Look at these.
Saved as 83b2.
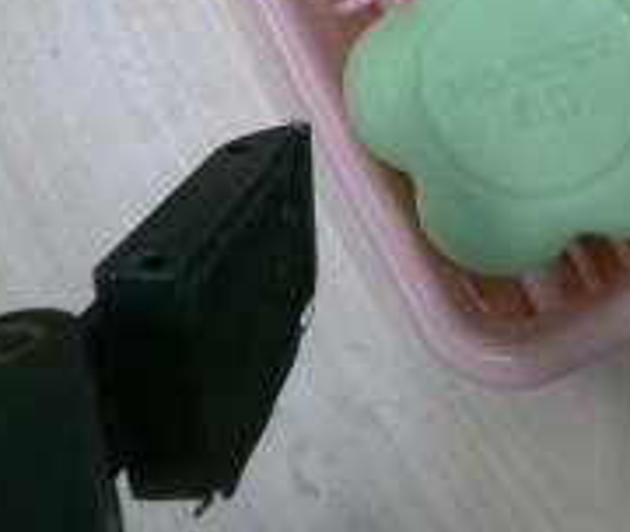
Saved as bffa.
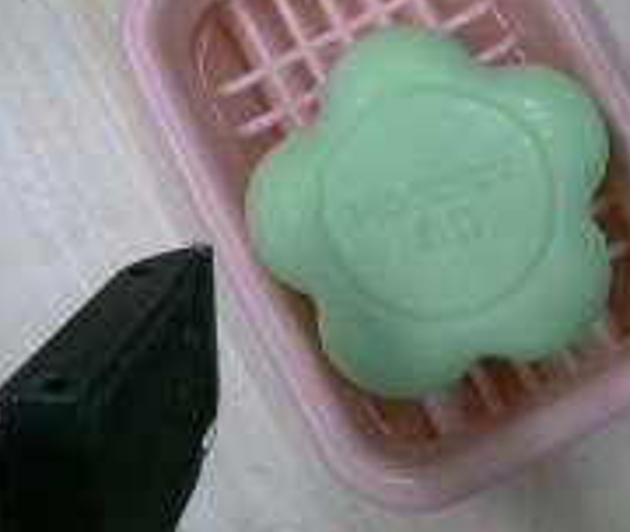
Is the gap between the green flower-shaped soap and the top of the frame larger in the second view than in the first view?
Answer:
yes
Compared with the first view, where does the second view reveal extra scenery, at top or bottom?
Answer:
top
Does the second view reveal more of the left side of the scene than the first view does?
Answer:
no
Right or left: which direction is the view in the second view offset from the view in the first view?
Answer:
right
